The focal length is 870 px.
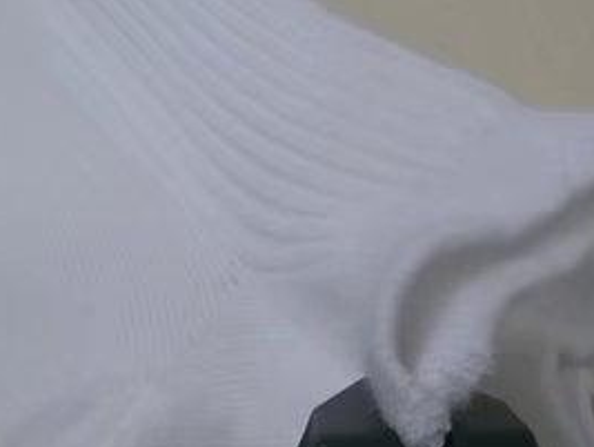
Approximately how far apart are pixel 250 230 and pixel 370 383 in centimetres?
6.1

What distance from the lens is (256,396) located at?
11.0 centimetres

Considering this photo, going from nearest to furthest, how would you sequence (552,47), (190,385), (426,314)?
(426,314) < (190,385) < (552,47)

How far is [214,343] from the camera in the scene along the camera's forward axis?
12.3 centimetres

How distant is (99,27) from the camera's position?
0.620 feet

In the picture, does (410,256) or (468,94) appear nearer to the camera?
(410,256)

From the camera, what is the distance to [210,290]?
5.28 inches

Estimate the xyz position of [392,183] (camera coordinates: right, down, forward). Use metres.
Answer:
(0.014, -0.006, 0.124)

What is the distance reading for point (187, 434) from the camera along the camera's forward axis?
0.355ft

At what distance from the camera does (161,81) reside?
0.172 metres

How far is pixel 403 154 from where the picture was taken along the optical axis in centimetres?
12.8

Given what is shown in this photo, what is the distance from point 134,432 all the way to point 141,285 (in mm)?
36

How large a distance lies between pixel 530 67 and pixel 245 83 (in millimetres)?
57

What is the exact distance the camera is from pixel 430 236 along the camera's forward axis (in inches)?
3.75

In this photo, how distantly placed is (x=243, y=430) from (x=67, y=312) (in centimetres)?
4.8

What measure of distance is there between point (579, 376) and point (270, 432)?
47 millimetres

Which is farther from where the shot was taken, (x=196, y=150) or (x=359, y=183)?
(x=196, y=150)

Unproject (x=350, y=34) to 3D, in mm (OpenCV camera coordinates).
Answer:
(10, -35, 164)

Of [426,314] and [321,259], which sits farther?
[321,259]

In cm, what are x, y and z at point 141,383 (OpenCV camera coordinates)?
(-2.2, 2.2, 12.1)

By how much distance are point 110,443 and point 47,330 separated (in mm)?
36

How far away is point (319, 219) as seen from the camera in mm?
130

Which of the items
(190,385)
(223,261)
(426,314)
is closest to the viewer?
(426,314)
